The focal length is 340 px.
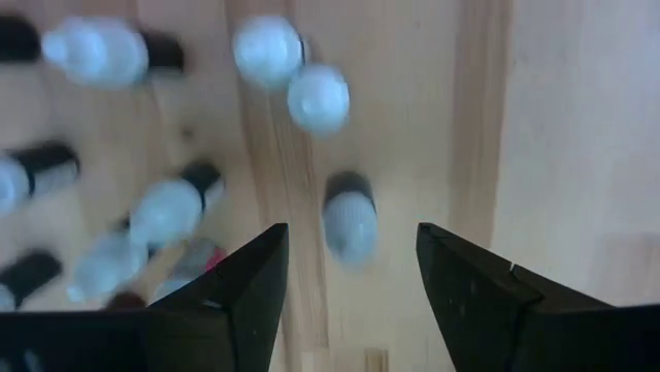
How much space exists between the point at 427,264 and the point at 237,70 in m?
0.10

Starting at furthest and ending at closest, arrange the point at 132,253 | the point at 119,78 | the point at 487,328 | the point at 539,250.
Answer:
the point at 539,250, the point at 132,253, the point at 119,78, the point at 487,328

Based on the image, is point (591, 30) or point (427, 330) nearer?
point (591, 30)

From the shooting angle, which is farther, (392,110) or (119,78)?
(392,110)

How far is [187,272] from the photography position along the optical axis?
125mm

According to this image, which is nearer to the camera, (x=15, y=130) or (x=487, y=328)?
(x=487, y=328)

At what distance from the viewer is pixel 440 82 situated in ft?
0.40

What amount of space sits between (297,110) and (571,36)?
0.338ft

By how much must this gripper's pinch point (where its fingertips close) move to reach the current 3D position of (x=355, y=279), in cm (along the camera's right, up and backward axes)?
(0.1, -2.4, -4.1)

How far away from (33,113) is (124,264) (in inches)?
2.99

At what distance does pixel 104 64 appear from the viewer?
0.283ft

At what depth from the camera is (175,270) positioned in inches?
4.95

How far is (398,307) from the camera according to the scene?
0.504ft

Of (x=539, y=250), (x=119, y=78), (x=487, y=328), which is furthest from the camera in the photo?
(x=539, y=250)

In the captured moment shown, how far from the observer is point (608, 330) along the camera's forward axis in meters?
0.04

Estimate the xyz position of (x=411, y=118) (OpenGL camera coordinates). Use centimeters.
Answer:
(3.2, 2.5, -12.7)

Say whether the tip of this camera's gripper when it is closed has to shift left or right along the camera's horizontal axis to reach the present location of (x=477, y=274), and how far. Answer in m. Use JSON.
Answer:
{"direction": "right", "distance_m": 0.023}

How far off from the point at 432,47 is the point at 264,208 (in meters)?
0.09

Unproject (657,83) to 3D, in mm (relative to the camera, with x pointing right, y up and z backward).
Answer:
(119, 36, -120)

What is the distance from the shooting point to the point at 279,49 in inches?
3.30

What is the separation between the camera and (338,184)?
0.14m

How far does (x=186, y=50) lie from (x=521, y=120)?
0.419 feet

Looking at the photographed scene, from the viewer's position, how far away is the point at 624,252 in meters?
0.14

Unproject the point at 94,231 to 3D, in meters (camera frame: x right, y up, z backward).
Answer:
(-0.104, -0.021, -0.147)

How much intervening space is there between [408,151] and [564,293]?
0.250 feet

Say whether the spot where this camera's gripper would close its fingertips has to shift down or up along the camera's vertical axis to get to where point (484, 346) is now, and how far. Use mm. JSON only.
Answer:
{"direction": "down", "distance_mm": 17}

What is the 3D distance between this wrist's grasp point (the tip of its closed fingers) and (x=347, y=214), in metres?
0.01
